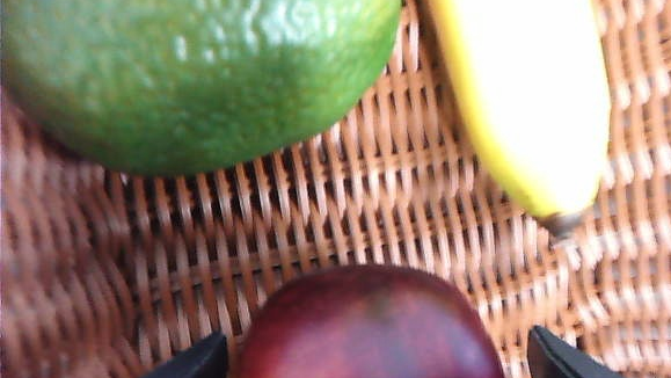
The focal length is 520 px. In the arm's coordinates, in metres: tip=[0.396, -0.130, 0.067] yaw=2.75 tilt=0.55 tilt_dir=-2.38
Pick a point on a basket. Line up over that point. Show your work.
Basket: pixel (124, 268)
Spot straight below the gripper: (383, 344)
Offset right in the picture ≈ -0.062 m
Offset up in the picture ≈ 0.019 m
Picture right, in the arm's axes = (cos(yaw), sin(yaw)) = (cos(2.75), sin(2.75)) = (-0.924, 0.382)
Picture up, in the arm's axes = (-sin(yaw), cos(yaw)) = (-0.382, -0.924)
Move = offset right * picture right + offset up * picture up = -0.062 * (-0.924, 0.382) + 0.019 * (-0.382, -0.924) = (0.050, -0.041) m
New position = tip + move = (0.396, -0.130) + (0.050, -0.041) = (0.446, -0.171) m
Length of the move = sqrt(0.050^2 + (-0.041)^2) = 0.065 m
Lined up before moving (within 0.02 m)? 0.065 >= 0.02, so no
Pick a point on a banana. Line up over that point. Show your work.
Banana: pixel (508, 1)
Spot straight below the gripper: (383, 344)
Offset right in the picture ≈ 0.028 m
Offset up in the picture ≈ 0.081 m
Picture right, in the arm's axes = (cos(yaw), sin(yaw)) = (cos(2.75), sin(2.75)) = (-0.924, 0.382)
Picture up, in the arm's axes = (-sin(yaw), cos(yaw)) = (-0.382, -0.924)
Move = offset right * picture right + offset up * picture up = 0.028 * (-0.924, 0.382) + 0.081 * (-0.382, -0.924) = (-0.057, -0.064) m
New position = tip + move = (0.396, -0.130) + (-0.057, -0.064) = (0.339, -0.194) m
Length of the move = sqrt((-0.057)^2 + (-0.064)^2) = 0.086 m
Lined up before moving (within 0.02 m)? 0.086 >= 0.02, so no
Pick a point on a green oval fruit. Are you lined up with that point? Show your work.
Green oval fruit: pixel (174, 55)
Spot straight below the gripper: (383, 344)
Offset right in the picture ≈ -0.044 m
Offset up in the picture ≈ 0.055 m
Picture right, in the arm's axes = (cos(yaw), sin(yaw)) = (cos(2.75), sin(2.75)) = (-0.924, 0.382)
Picture up, in the arm's axes = (-sin(yaw), cos(yaw)) = (-0.382, -0.924)
Move = offset right * picture right + offset up * picture up = -0.044 * (-0.924, 0.382) + 0.055 * (-0.382, -0.924) = (0.020, -0.068) m
New position = tip + move = (0.396, -0.130) + (0.020, -0.068) = (0.416, -0.198) m
Length of the move = sqrt(0.020^2 + (-0.068)^2) = 0.071 m
Lined up (within 0.02 m)? 0.071 >= 0.02, so no
